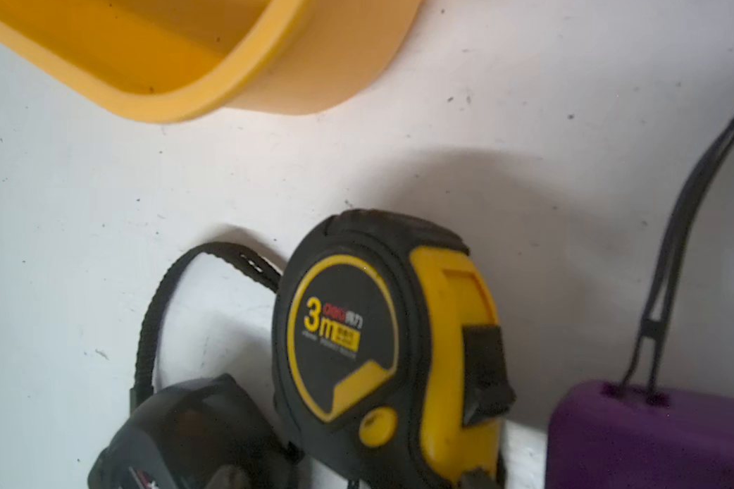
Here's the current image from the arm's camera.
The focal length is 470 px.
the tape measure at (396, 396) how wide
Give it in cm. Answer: 6cm or so.
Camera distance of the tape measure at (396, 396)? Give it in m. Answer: Close to 0.10m.
